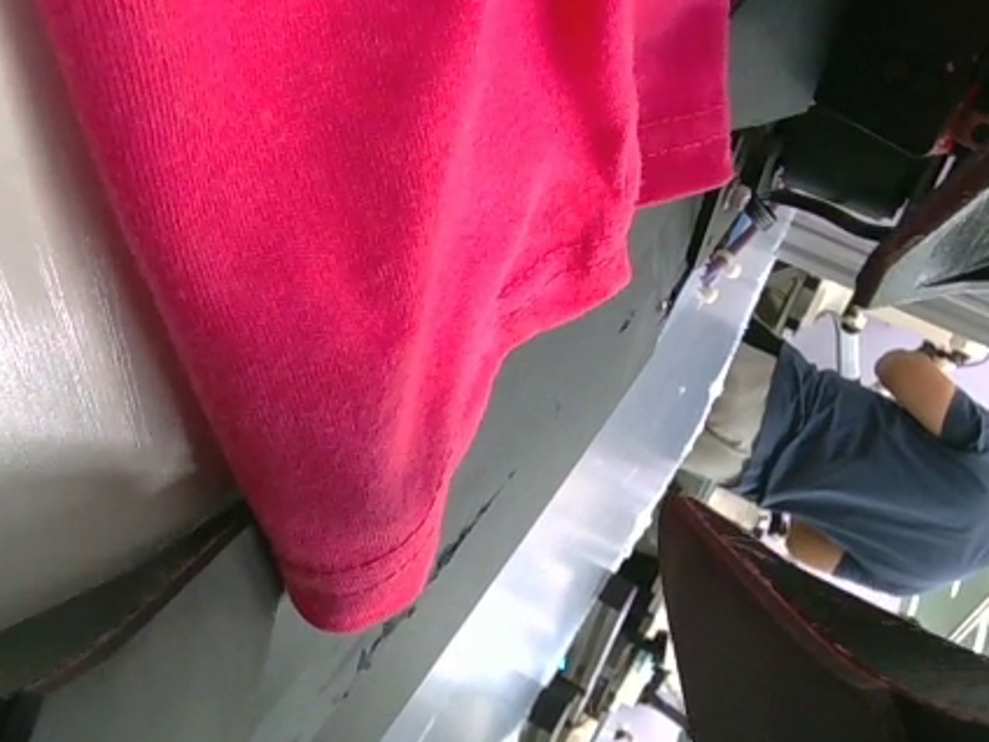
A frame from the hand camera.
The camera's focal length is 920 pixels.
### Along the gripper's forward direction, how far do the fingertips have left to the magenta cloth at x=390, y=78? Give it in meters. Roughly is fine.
0.01 meters

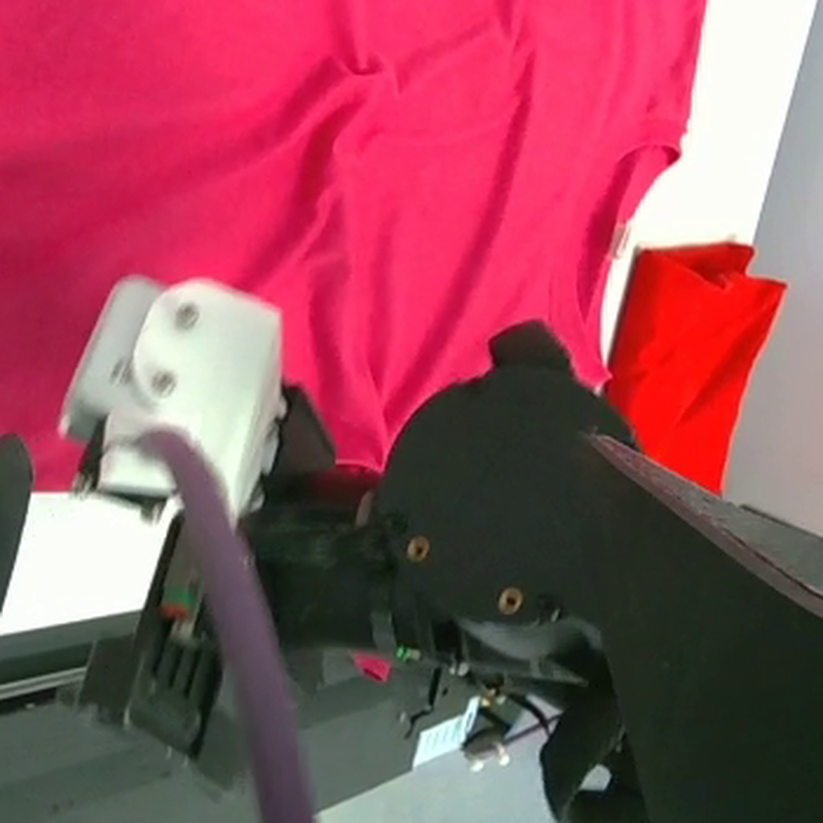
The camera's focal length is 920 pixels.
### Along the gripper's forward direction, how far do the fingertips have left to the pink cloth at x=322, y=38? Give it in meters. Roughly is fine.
0.30 meters

